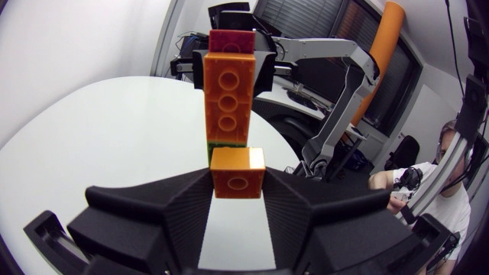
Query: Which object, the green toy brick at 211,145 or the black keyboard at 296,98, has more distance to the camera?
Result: the black keyboard
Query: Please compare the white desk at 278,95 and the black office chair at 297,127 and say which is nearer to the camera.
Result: the black office chair
